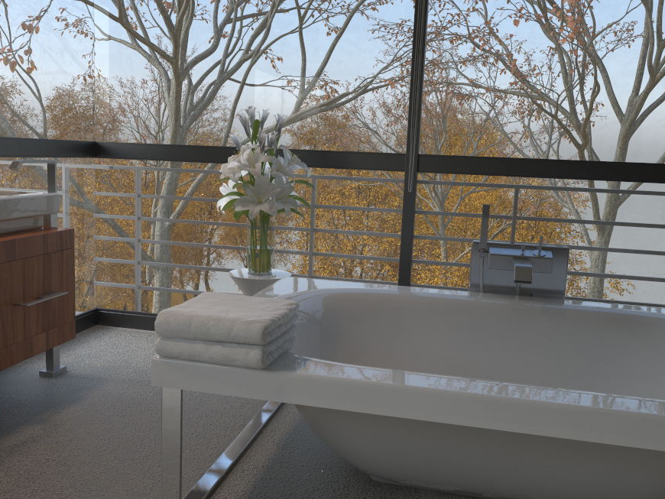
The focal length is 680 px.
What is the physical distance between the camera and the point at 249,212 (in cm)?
303

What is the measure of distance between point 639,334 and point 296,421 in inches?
53.7

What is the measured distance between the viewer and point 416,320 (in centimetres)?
279

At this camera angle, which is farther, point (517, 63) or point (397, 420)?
point (517, 63)

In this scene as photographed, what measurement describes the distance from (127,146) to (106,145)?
0.13m

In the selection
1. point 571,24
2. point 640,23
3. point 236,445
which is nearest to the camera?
point 236,445

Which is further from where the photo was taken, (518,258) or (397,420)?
(518,258)

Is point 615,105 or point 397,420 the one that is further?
point 615,105

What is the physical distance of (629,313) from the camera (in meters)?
2.68

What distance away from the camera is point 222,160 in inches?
146

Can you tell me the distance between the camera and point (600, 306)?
109 inches

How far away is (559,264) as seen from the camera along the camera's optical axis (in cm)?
289

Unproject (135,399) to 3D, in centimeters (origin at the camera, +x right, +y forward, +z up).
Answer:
(-84, 285, -64)

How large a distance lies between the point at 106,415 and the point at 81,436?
8.3 inches

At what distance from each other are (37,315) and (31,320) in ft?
0.12

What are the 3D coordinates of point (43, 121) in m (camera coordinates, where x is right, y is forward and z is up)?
(-6.18, 14.36, 2.73)

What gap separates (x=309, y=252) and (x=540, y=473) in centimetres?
551

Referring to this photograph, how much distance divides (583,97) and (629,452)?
1467 cm

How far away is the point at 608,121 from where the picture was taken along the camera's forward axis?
4.91m

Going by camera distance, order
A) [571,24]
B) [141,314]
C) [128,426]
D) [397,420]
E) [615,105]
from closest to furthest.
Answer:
[397,420], [128,426], [141,314], [571,24], [615,105]

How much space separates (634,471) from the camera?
1.85 metres

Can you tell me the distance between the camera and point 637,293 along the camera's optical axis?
4.79 metres

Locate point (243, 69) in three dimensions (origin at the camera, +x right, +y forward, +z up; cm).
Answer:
(-75, 570, 152)
